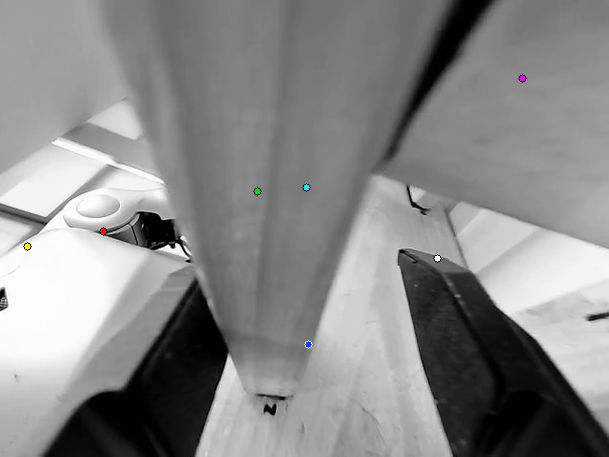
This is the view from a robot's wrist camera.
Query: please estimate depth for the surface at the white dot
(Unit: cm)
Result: 9.1
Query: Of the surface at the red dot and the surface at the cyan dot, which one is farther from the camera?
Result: surface at the red dot
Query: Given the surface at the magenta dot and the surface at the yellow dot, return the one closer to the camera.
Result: surface at the magenta dot
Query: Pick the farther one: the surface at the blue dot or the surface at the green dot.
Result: surface at the blue dot
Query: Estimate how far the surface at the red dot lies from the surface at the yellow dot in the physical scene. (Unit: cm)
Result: 6.0
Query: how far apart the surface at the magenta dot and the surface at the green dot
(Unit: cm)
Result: 3.7
